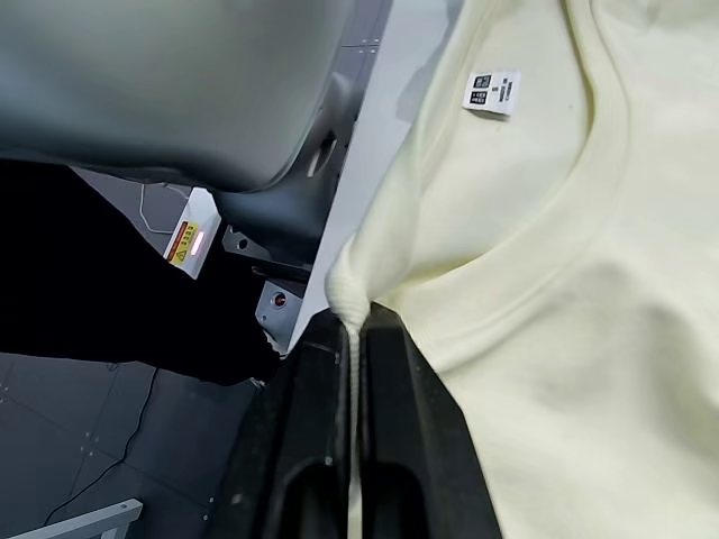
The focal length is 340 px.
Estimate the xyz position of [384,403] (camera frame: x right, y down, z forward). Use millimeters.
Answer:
(5, 20, 61)

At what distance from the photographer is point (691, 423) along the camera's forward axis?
99mm

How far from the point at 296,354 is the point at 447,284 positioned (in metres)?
0.059

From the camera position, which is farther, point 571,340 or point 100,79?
point 571,340

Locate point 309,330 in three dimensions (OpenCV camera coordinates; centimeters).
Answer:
(-1.1, 0.9, 7.6)

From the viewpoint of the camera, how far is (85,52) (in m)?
0.073

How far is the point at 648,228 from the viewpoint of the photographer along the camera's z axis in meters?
0.112

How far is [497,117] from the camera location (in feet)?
0.440

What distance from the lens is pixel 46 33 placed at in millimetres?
67

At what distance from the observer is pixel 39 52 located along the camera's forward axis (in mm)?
68

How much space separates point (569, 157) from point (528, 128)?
0.019 m

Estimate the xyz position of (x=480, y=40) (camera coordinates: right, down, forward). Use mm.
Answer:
(51, -105, 144)

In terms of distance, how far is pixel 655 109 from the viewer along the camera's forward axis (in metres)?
0.123

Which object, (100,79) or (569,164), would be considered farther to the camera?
(569,164)

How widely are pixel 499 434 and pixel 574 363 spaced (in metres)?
0.033

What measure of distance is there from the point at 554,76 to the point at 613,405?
0.124 metres

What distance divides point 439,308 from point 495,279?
0.021 m

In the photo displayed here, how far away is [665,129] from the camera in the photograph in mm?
120

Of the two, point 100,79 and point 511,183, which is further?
point 511,183

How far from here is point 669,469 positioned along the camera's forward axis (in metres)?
0.099

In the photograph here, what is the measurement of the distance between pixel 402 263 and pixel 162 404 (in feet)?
3.345
